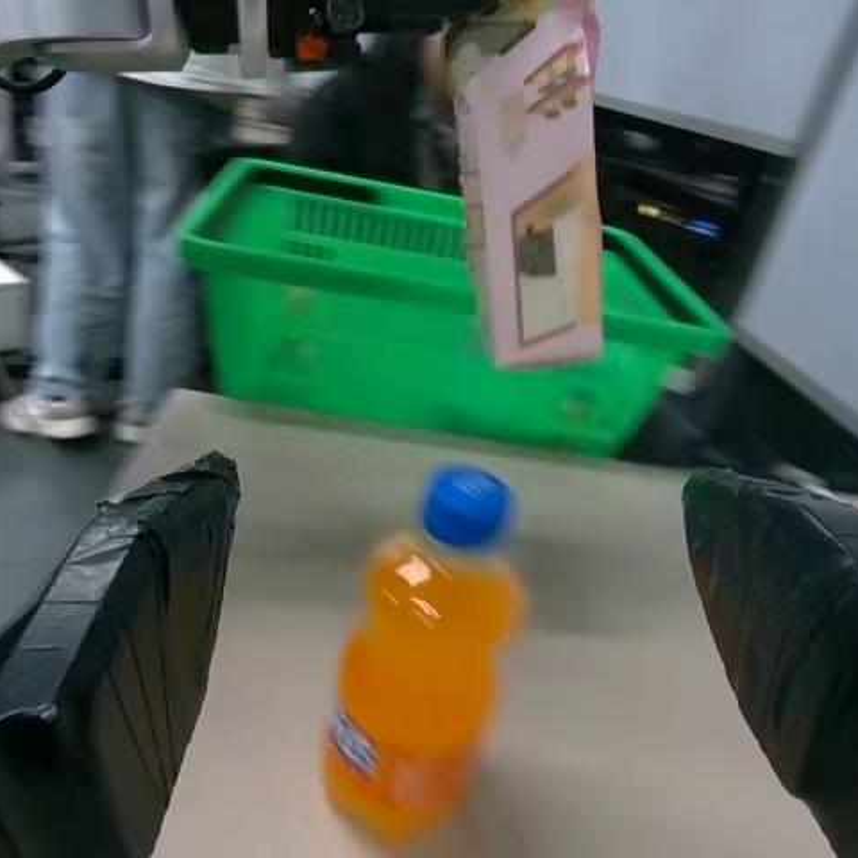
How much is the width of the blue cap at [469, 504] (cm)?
Maybe 3 cm.
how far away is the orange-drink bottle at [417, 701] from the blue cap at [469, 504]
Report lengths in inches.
Roughly 3 in.
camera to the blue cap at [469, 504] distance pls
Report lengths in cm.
The depth is 23 cm.
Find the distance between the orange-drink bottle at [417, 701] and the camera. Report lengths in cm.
The camera is 24 cm from the orange-drink bottle at [417, 701].
